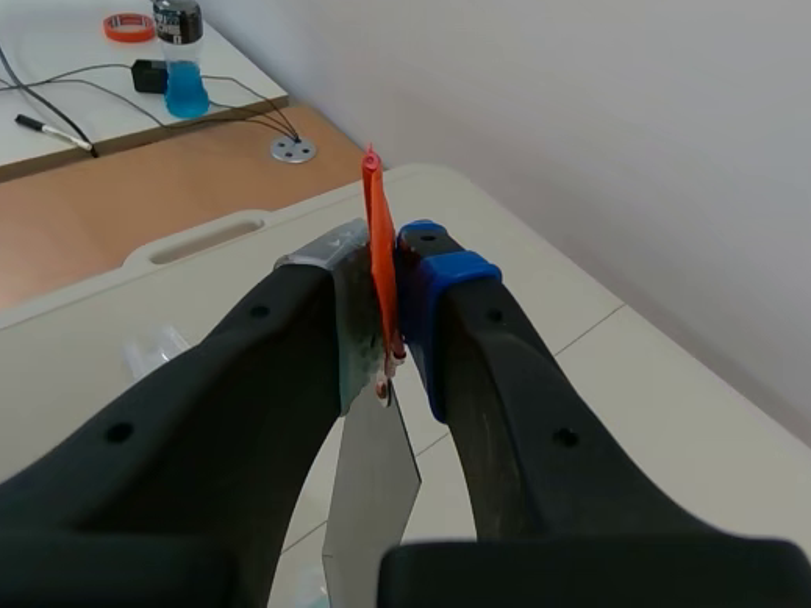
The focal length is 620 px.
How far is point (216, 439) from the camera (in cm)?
7.2
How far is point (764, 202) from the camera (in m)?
0.587
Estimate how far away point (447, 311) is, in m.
0.097
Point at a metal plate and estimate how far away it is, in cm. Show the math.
Position in the image: (286, 150)
Endpoints: (271, 150), (316, 150)
Size in the image = 316 - 271 = 45 px
Actual size: about 7.4 cm
Depth = focal length * actual size / size in the image = 620 * 7.4 / 45 = 102.0 cm
